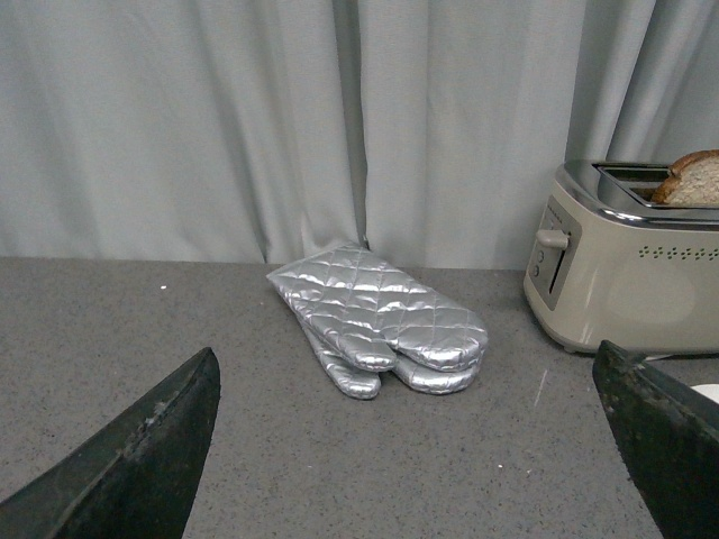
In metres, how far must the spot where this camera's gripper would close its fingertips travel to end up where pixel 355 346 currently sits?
0.36

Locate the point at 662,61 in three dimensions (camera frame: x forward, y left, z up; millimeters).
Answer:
(524, -357, 254)

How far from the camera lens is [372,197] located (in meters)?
0.60

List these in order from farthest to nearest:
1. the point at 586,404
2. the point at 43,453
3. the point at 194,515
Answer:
the point at 586,404
the point at 43,453
the point at 194,515

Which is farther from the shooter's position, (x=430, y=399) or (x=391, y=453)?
(x=430, y=399)

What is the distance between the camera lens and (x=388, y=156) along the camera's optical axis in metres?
0.57

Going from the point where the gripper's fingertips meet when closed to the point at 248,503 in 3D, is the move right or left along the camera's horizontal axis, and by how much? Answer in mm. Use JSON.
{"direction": "left", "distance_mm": 99}

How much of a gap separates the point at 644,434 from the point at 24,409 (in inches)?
20.79

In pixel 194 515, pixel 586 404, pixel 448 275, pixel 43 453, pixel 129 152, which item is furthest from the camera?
pixel 448 275

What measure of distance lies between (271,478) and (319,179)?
372 millimetres

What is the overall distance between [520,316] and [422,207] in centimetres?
19.6

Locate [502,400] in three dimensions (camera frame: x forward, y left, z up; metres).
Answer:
(0.464, -0.149, -0.129)

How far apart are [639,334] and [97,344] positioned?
612mm

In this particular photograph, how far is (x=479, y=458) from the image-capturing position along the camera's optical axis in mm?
403

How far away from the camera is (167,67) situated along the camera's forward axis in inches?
20.68

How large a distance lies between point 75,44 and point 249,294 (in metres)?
0.36

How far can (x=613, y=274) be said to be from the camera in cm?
44.9

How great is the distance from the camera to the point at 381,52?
49.8 centimetres

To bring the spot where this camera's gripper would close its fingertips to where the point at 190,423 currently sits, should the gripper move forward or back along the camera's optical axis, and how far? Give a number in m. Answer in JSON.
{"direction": "back", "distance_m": 0.019}

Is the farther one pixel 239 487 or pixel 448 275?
pixel 448 275

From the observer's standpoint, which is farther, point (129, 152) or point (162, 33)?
point (129, 152)

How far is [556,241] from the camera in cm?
47.7

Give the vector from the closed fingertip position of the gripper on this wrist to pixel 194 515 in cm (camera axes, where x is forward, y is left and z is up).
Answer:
(24.9, 14.0, -17.1)

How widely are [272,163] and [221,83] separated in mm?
114

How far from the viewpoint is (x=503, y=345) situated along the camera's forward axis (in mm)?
539

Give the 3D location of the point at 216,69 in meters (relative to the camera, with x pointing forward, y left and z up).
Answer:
(0.532, 0.171, 0.247)

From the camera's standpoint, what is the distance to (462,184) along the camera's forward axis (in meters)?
0.61
